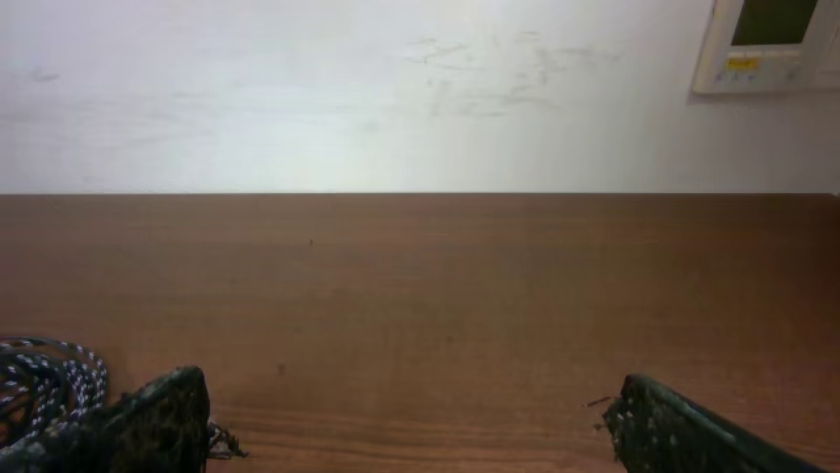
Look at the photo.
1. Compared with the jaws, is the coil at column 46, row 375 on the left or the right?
left
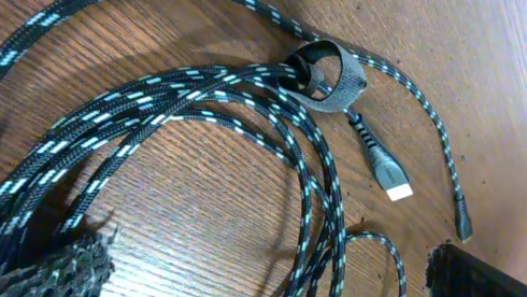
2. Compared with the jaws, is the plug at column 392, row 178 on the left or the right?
right
